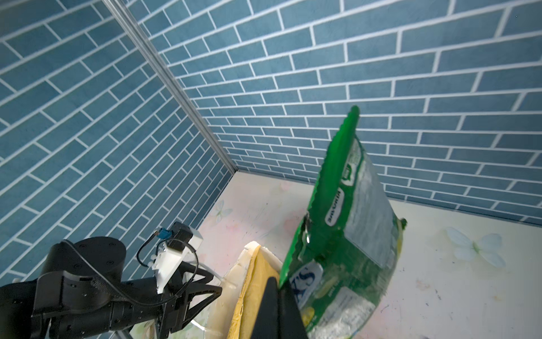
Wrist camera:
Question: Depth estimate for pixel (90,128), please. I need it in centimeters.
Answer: 55.1

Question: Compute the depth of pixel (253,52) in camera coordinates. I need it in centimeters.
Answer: 47.8

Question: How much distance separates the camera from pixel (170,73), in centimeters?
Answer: 69.7

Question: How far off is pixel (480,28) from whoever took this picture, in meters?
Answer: 0.286

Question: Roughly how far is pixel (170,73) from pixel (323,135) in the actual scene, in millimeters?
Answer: 593

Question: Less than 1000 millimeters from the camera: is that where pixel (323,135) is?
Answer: Yep.

